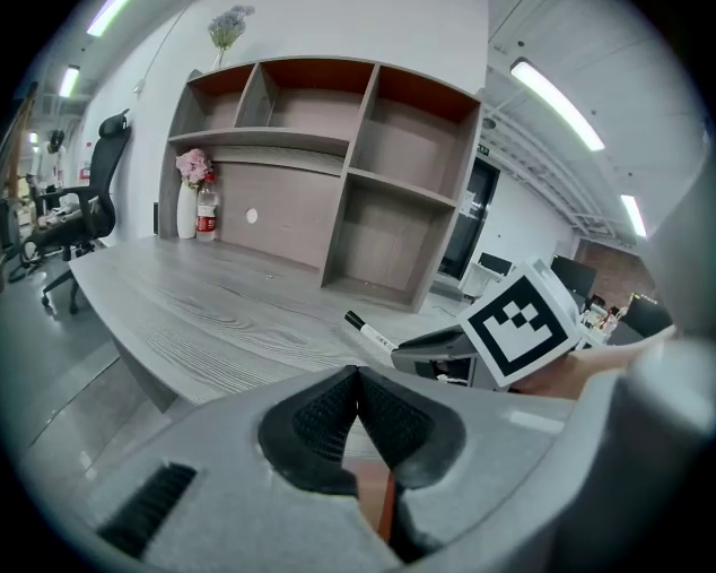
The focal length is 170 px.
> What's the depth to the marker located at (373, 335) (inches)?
I'd estimate 9.8 in.
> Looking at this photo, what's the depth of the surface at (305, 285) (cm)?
39.9 cm or so.
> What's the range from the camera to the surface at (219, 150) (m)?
0.368 m from the camera.
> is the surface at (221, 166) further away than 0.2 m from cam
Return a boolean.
true
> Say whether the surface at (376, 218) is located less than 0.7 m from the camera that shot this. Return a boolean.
true
